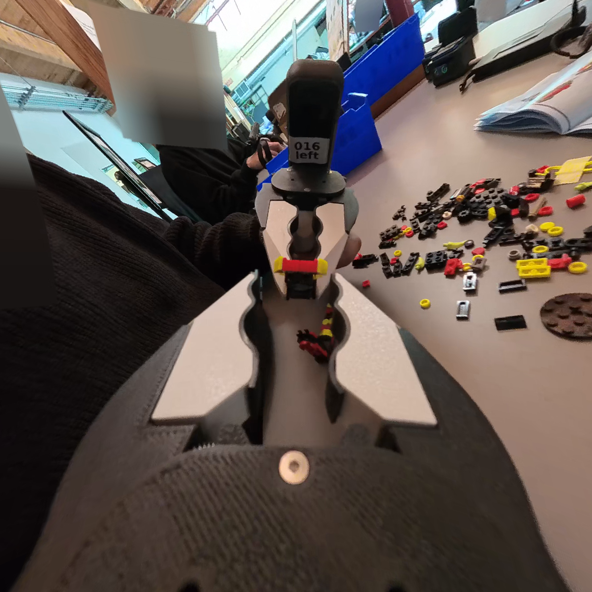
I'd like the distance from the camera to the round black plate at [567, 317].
It's 151 mm away.
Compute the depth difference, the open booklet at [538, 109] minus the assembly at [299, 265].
by 114 mm
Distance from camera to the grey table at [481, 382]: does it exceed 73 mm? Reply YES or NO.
YES
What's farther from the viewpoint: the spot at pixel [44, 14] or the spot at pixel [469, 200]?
The spot at pixel [44, 14] is further away.
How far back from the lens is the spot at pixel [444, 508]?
About 45 mm from the camera.
